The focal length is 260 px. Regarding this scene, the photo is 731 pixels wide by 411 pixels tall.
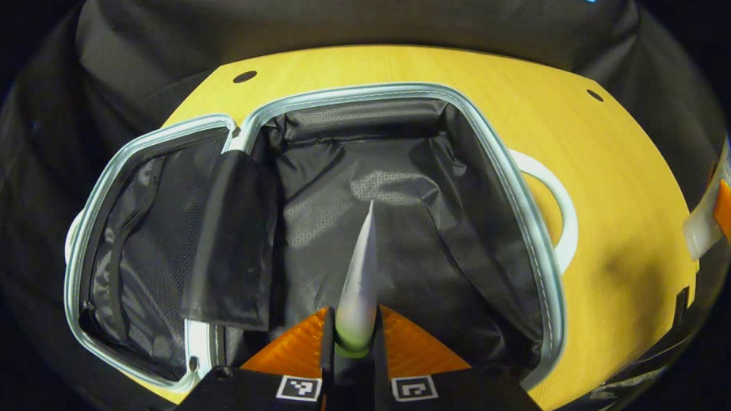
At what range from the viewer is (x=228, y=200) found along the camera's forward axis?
0.168 metres

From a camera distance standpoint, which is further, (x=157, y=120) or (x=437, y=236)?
(x=157, y=120)

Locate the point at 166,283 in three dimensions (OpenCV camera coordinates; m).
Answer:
(-0.155, 0.070, 0.144)

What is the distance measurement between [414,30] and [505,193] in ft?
1.616

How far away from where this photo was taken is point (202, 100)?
39.5 cm

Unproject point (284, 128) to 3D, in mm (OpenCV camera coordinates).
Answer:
(-84, -91, 244)

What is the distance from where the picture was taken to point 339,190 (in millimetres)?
234

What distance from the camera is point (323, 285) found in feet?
0.624

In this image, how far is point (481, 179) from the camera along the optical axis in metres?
0.190

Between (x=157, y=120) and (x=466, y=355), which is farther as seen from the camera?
(x=157, y=120)

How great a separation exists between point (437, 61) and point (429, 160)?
0.322 m

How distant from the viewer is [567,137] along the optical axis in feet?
0.944

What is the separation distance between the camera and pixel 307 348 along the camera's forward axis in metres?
0.091

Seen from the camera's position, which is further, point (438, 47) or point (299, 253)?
point (438, 47)

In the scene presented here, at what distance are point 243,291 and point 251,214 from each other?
0.068 metres

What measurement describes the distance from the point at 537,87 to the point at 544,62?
211 millimetres

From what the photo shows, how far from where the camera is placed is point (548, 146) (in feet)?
0.908
